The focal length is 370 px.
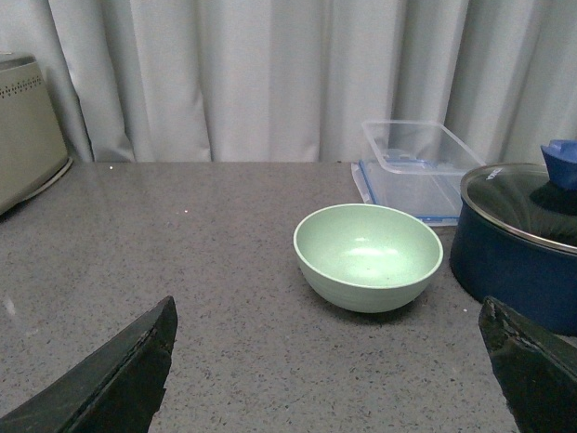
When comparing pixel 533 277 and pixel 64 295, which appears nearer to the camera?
pixel 533 277

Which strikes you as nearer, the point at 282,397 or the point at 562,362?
the point at 562,362

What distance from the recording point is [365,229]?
1.329 feet

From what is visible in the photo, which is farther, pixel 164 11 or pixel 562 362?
pixel 164 11

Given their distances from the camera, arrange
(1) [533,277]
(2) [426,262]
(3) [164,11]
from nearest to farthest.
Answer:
(1) [533,277], (2) [426,262], (3) [164,11]

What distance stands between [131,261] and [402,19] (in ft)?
1.702

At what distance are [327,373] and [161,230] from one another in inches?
11.58

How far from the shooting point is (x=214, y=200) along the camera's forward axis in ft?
1.824

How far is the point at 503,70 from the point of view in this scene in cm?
59.5

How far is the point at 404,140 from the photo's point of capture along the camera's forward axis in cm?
65.3

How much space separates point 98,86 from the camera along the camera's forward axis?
1.943 feet

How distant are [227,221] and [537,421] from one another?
44.2cm

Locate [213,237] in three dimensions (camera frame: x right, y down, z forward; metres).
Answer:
(-0.094, 0.026, 0.464)

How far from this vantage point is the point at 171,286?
0.383m

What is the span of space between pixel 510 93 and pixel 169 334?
0.702 meters

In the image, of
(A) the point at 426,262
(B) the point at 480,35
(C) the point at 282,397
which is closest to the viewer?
(C) the point at 282,397

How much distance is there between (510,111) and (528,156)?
9.8 centimetres

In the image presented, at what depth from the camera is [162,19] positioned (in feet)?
1.792

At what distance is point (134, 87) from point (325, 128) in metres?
0.333

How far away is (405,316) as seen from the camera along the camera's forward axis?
341 mm

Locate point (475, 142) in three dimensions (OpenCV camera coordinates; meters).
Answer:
(0.338, -0.134, 0.667)

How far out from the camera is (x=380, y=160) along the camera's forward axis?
46.2 cm

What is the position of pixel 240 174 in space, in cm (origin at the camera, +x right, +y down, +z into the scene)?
(-8.3, -7.3, 64.0)
